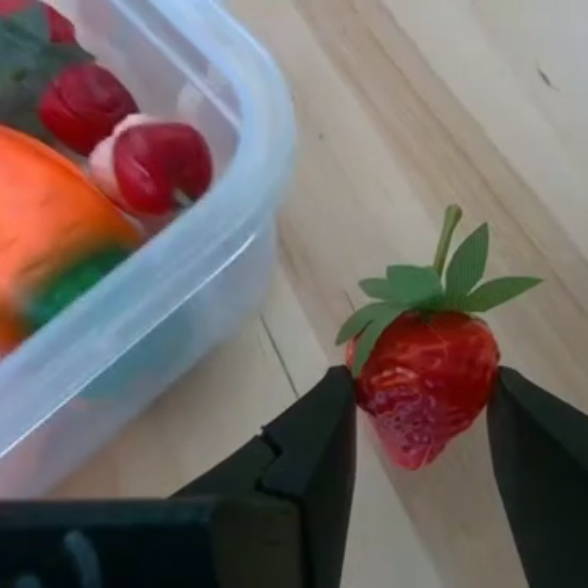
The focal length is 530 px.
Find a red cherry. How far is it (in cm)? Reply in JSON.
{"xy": [85, 100], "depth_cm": 14.7}
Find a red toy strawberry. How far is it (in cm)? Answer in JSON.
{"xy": [423, 356], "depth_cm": 9.9}
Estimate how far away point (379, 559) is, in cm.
12.4
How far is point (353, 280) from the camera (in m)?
0.149
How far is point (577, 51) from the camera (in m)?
0.172
